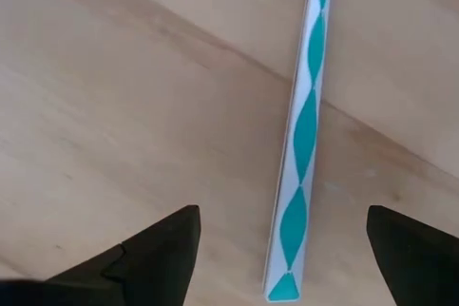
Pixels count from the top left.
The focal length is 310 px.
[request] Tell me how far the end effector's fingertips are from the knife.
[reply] 2.2 cm
